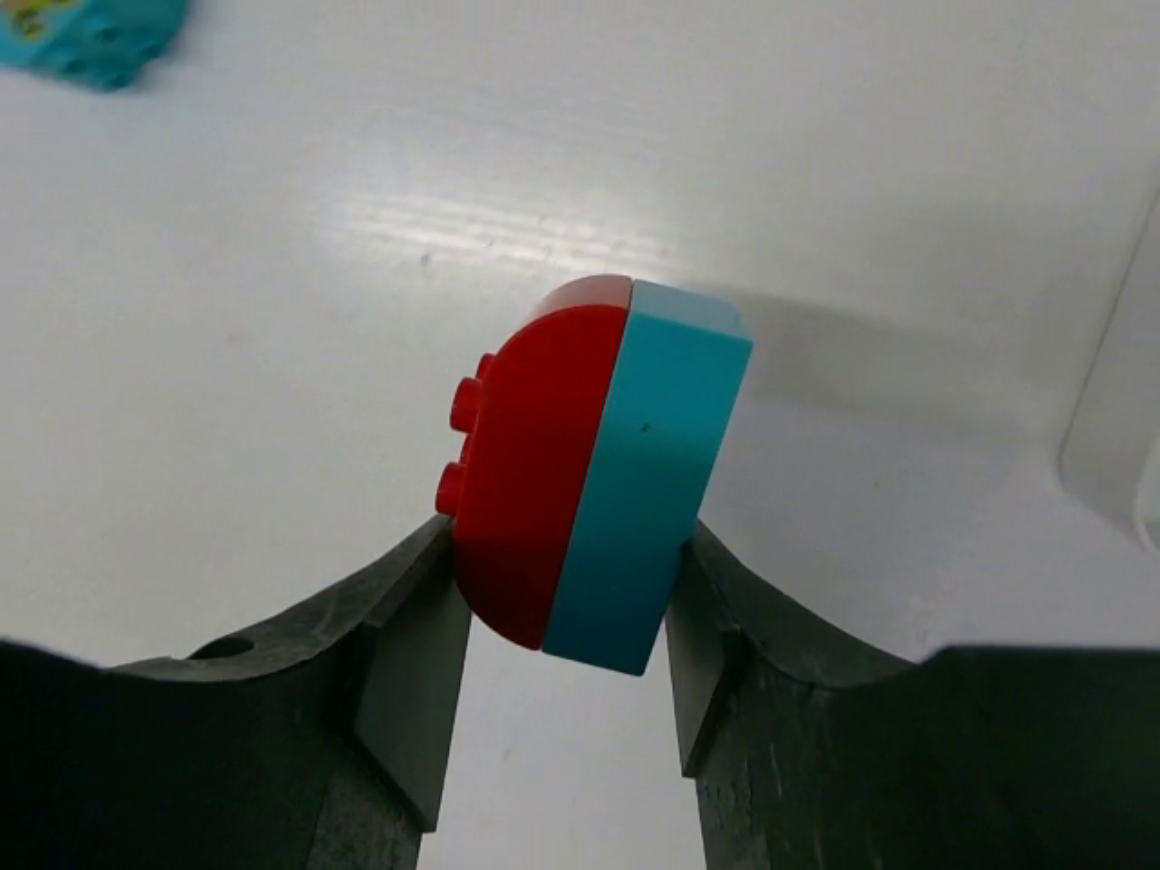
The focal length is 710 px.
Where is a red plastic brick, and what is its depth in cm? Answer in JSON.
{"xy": [530, 408], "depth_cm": 10.9}
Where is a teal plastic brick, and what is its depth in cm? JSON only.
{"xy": [682, 357], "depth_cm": 10.5}
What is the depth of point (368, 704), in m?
0.080
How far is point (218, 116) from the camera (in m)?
0.223
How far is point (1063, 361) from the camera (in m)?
0.195
